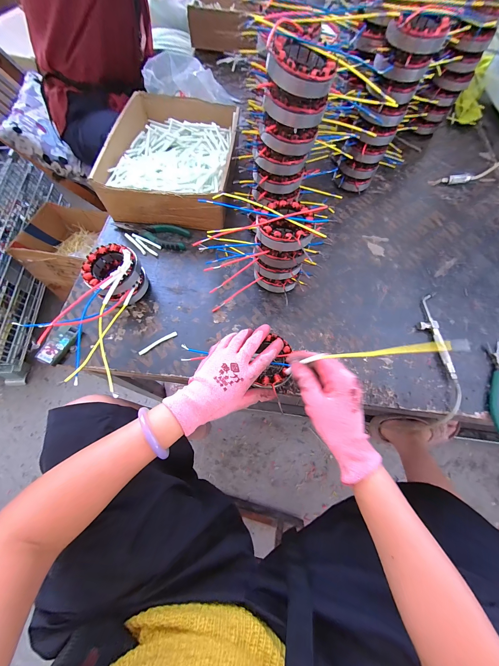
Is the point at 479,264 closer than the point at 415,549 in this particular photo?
No

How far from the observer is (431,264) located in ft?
1.621

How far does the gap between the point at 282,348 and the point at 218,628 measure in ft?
1.115

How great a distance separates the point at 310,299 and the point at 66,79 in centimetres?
90.8

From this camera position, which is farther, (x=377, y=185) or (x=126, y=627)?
(x=377, y=185)

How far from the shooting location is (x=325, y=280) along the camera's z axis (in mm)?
472

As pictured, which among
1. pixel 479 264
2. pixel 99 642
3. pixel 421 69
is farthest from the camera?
pixel 479 264

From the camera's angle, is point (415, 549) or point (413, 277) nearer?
point (415, 549)

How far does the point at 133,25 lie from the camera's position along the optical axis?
0.629m

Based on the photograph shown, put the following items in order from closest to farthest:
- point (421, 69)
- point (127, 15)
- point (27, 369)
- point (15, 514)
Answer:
point (15, 514)
point (421, 69)
point (127, 15)
point (27, 369)

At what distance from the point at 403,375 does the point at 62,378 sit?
1160 millimetres

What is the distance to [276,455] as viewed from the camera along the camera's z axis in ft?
2.729

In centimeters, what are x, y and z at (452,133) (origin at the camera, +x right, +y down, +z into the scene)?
(59.9, -58.6, 70.6)

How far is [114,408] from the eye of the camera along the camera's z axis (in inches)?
14.30

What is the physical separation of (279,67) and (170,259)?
1.041ft

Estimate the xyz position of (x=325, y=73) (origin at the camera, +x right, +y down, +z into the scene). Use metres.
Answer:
(0.092, -0.314, 0.290)

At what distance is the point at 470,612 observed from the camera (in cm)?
21.3

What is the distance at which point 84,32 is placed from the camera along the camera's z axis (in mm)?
579

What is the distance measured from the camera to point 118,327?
0.409 meters

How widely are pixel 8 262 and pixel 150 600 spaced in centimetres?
101.1

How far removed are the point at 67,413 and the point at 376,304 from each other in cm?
52.6

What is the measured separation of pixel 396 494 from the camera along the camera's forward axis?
0.255 metres

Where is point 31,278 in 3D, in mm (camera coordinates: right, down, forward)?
(-791, -197, 873)
